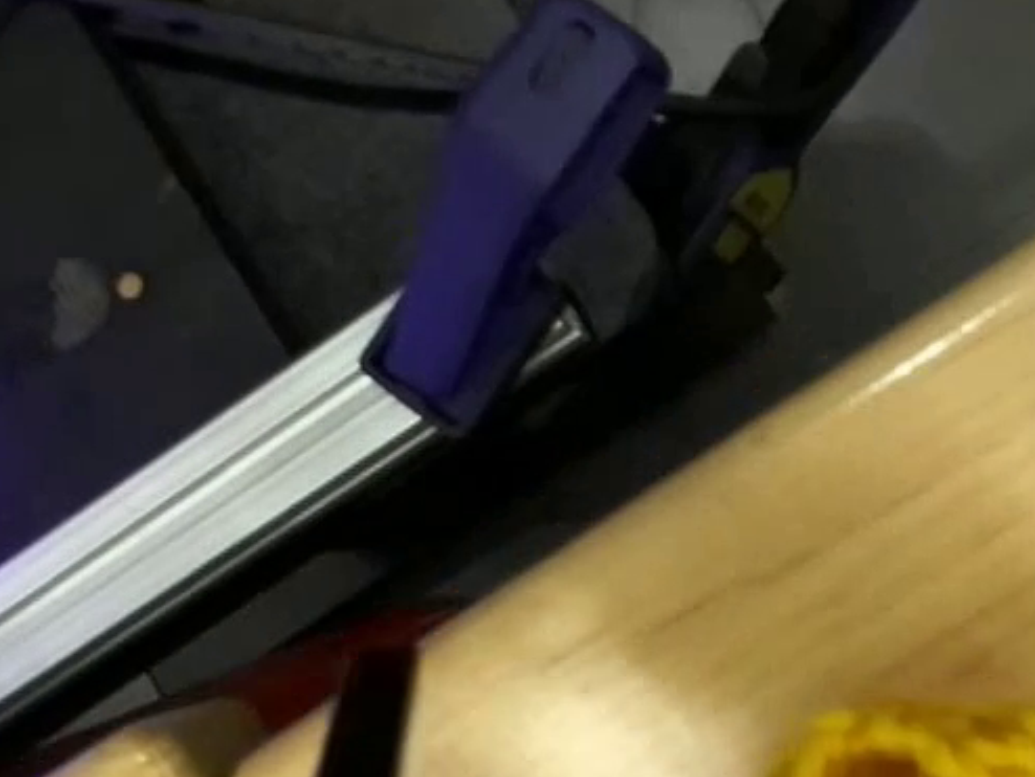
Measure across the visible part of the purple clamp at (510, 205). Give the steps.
True size: about 8.2 cm
Opposite edges: (412, 406), (605, 13)
Apparent size = sqrt((605 - 412)^2 + (406 - 13)^2) = 438 px
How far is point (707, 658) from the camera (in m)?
0.229
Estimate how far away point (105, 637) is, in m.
0.325
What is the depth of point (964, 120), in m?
1.188
